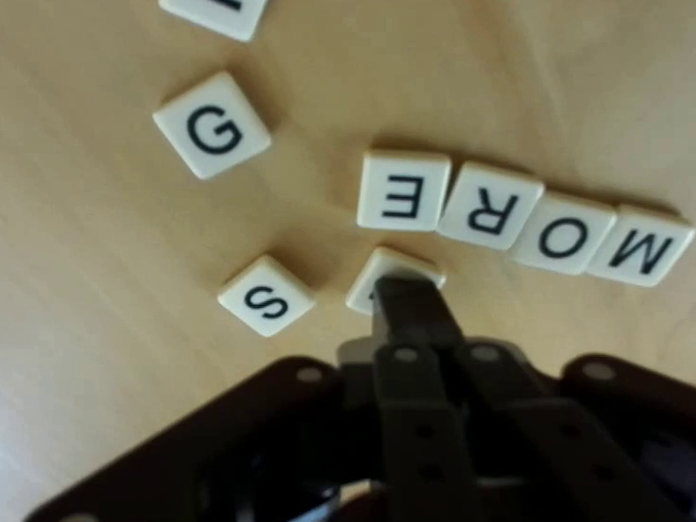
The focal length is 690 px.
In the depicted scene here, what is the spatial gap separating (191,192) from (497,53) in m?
0.072

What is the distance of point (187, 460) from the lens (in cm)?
9.7

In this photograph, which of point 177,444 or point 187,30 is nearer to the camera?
point 177,444

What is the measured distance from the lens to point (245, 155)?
0.147 metres

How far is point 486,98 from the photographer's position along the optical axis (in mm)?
146

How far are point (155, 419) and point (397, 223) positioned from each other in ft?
0.332

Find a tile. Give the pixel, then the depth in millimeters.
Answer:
(374, 277), 172 millimeters

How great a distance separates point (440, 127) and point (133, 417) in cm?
12.7

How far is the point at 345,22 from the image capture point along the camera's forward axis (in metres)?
0.134

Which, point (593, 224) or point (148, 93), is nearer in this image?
point (148, 93)

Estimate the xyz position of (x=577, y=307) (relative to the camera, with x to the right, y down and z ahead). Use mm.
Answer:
(58, 12, 183)

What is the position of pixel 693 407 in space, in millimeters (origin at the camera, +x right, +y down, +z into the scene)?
(54, 23, 116)

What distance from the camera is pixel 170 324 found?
0.599ft

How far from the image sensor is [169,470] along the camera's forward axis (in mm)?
95

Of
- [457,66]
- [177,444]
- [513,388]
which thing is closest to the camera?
[177,444]

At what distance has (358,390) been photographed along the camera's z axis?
0.128m

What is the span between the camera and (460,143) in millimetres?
152
